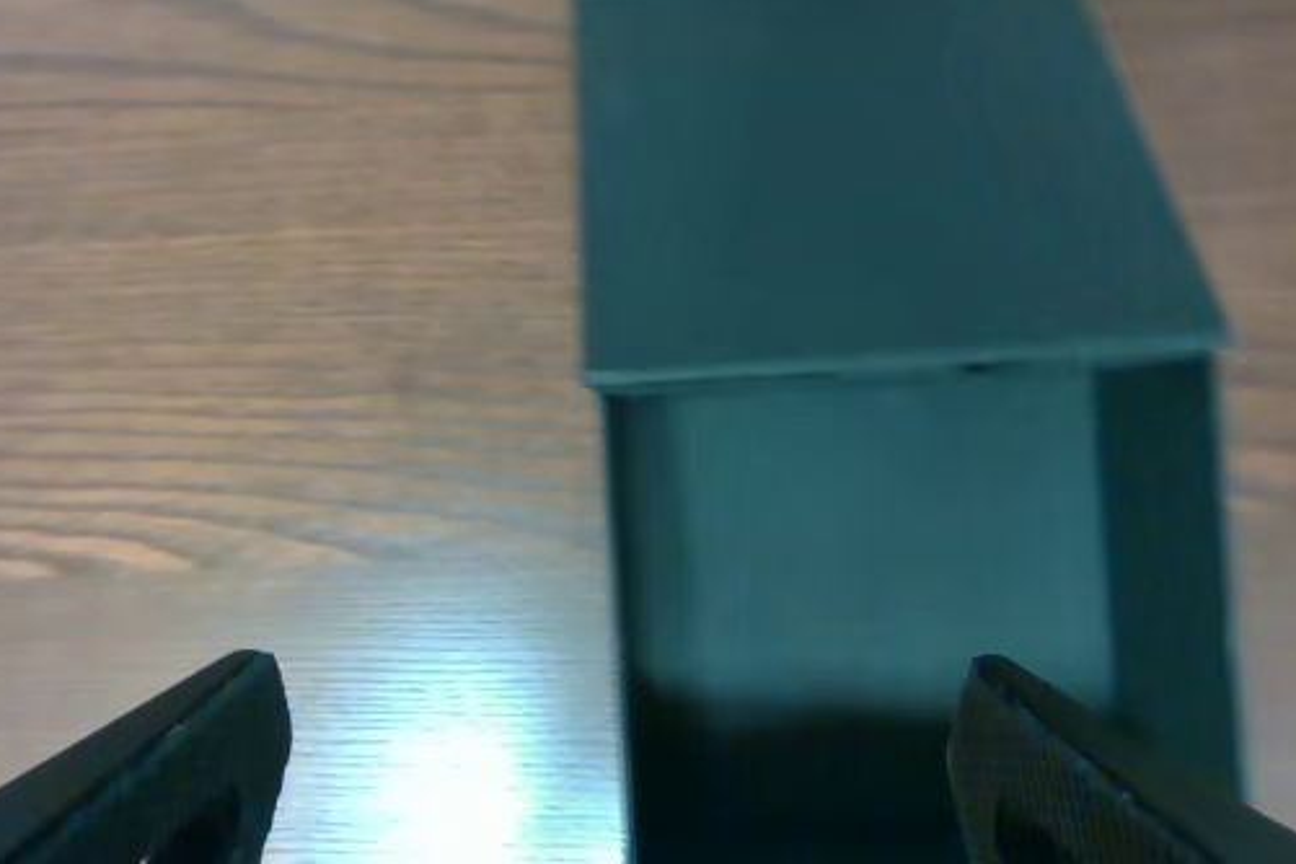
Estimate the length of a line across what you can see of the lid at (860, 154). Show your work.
Actual size ≈ 19.2 cm
Endpoints: (586, 161), (1142, 147)
Size in pixels = √((1142 - 586)² + (161 - 147)²) = 556 px
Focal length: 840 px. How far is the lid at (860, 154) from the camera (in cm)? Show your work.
Distance = focal length · actual size / size in pixels = 840 · 19.2 / 556 = 29.0 cm
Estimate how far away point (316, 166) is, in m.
0.35
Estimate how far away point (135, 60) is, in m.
0.36
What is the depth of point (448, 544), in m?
0.35
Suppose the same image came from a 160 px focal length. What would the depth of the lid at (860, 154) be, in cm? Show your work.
Distance = focal length · actual size / size in pixels = 160 · 19.2 / 556 = 5.5 cm
